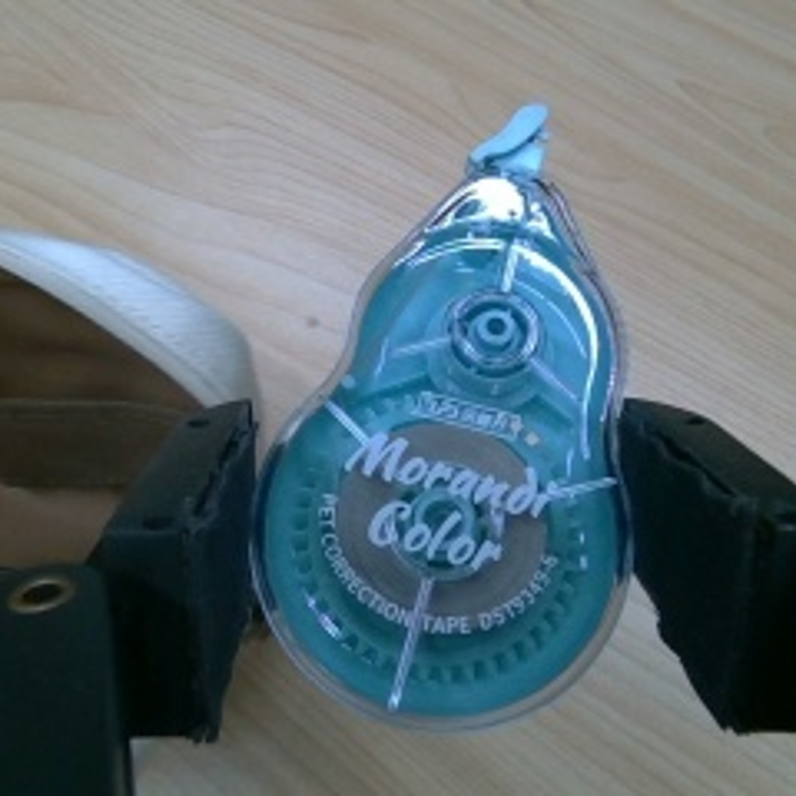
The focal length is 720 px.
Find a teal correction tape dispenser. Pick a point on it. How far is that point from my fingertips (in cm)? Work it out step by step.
Where the fingertips would meet: pixel (430, 439), depth: about 11.2 cm
Teal correction tape dispenser: pixel (439, 542), depth: about 8.2 cm
Forward = object depth - fingertip depth = 8.2 - 11.2 = -3.0 cm
Right of the fingertips: about -0.1 cm
Down from the fingertips: about 1.0 cm
Straight-line distance = sqrt(forward^2 + right^2 + down^2) = sqrt((-3.0)^2 + (-0.1)^2 + 1.0^2) = 3.2 cm
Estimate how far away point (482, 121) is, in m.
0.281
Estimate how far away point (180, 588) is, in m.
0.067
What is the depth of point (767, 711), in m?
0.070
